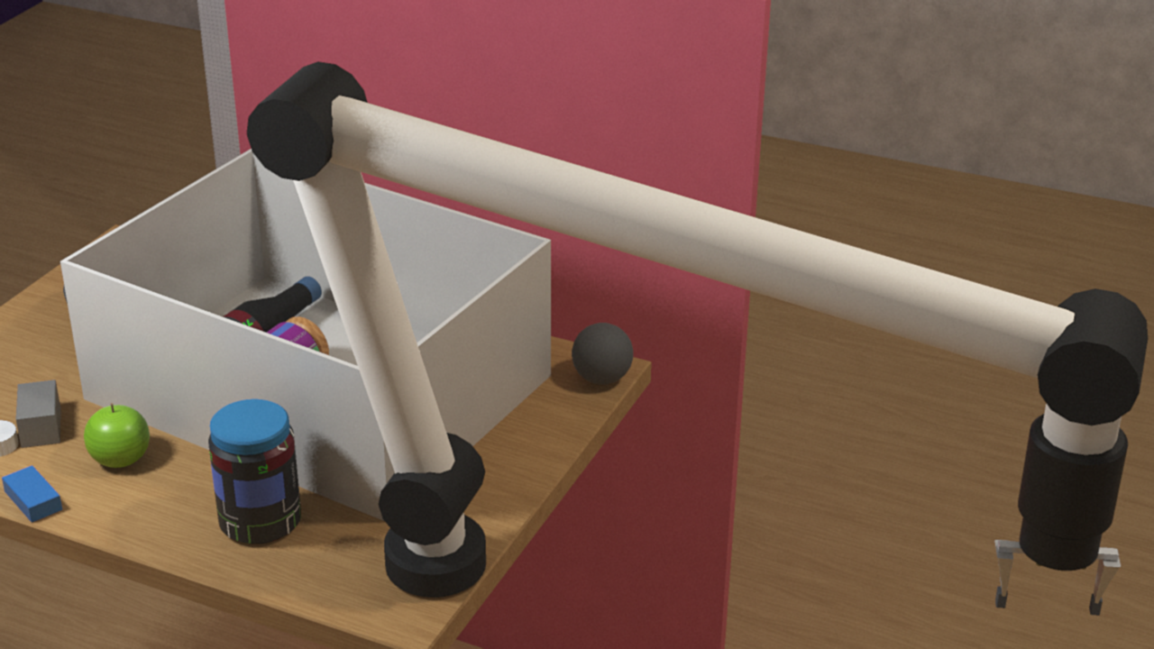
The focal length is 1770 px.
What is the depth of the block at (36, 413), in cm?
177.0
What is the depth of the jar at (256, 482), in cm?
168.4
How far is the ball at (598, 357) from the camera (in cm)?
188.6
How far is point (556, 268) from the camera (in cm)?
232.3
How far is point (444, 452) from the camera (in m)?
1.580
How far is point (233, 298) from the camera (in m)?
2.061
